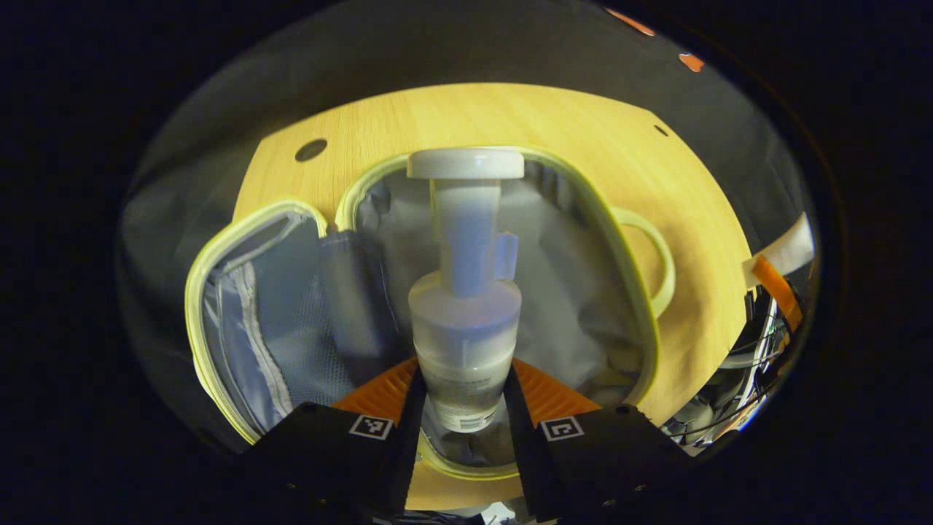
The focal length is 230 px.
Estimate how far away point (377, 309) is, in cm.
15.8
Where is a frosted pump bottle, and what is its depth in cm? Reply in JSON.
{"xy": [464, 297], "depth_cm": 8.3}
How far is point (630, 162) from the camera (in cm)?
29.4
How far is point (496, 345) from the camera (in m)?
0.08
